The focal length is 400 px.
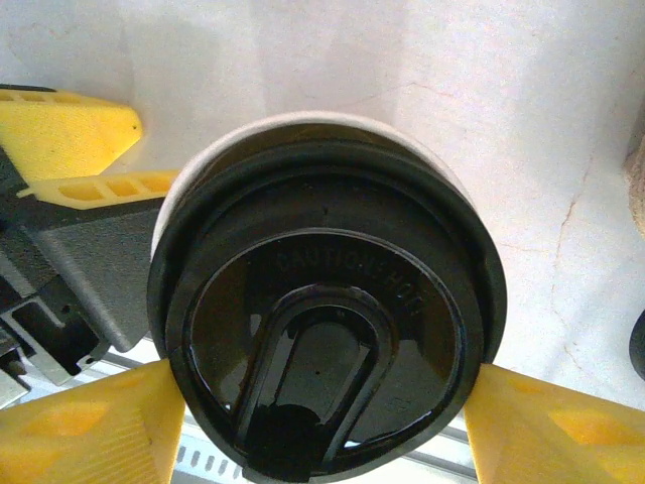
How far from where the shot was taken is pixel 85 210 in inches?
4.30

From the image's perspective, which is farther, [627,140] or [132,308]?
[627,140]

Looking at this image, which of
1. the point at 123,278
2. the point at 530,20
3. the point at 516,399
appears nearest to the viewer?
the point at 516,399

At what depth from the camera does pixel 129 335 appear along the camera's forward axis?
0.435 ft

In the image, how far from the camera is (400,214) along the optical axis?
0.076 meters

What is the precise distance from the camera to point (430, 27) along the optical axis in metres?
0.174

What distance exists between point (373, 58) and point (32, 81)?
0.547 feet

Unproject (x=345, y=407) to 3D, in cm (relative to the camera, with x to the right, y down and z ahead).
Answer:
(0.6, 3.8, 9.0)

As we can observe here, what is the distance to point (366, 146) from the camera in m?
0.077

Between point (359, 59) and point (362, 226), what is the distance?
0.446 ft

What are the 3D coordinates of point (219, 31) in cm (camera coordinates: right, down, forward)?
(-4.6, -9.6, 18.0)

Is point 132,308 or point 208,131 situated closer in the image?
point 132,308

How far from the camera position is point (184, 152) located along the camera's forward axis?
203 millimetres

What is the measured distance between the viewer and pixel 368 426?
96 millimetres

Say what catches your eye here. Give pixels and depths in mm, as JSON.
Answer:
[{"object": "takeout coffee", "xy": [328, 303], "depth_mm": 79}]

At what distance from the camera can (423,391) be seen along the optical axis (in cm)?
9.1

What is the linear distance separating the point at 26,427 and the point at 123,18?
0.596 ft

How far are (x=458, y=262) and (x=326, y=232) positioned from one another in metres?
0.028
